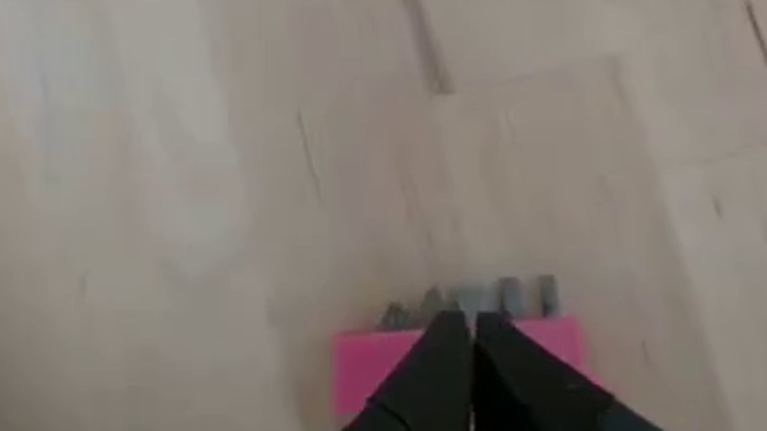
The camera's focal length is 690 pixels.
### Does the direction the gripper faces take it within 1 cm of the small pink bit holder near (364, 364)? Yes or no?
no

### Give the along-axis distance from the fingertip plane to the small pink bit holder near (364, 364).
1.0 in

